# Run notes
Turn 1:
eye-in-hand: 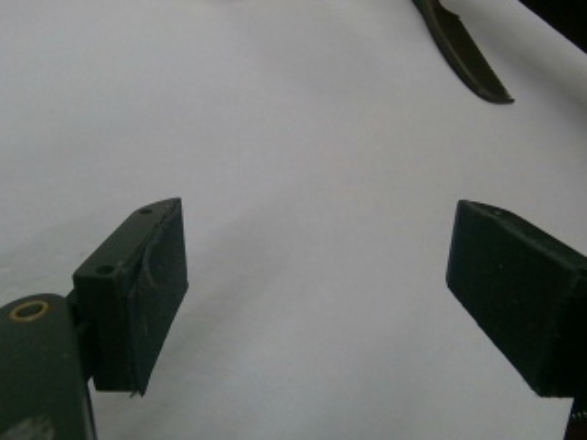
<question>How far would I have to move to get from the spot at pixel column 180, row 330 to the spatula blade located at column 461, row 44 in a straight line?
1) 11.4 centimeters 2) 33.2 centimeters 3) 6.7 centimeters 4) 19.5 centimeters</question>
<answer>2</answer>
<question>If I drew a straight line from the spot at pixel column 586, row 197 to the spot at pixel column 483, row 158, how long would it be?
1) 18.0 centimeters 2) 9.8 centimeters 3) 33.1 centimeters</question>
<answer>2</answer>
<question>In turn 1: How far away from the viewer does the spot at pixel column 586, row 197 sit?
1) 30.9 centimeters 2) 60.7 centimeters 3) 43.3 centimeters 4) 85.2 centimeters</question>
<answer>1</answer>
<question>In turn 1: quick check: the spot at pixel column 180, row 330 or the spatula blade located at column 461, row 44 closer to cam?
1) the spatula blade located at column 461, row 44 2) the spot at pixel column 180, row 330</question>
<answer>2</answer>
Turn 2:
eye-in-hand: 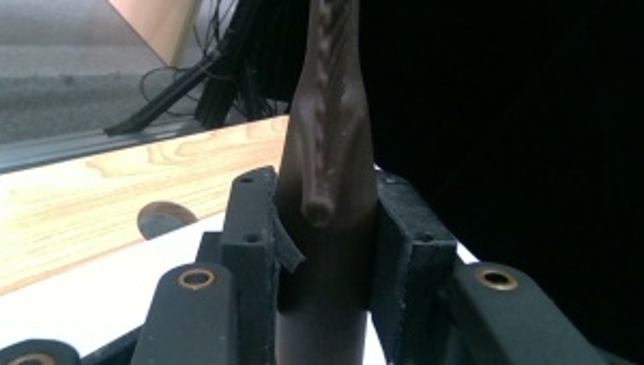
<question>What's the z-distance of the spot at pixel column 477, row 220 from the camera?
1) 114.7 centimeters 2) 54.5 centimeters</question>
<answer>1</answer>
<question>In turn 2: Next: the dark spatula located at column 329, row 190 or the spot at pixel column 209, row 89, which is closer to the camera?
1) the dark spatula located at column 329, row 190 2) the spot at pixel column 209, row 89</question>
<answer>1</answer>
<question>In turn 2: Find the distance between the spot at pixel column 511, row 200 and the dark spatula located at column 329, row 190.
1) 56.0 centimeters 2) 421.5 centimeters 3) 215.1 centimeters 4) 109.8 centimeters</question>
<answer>4</answer>
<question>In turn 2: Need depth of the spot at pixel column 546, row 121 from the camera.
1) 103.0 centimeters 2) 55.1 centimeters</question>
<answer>1</answer>
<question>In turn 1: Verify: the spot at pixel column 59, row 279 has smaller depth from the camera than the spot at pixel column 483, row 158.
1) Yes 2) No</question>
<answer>1</answer>
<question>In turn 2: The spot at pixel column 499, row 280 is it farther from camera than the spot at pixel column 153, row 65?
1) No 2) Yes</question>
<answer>1</answer>
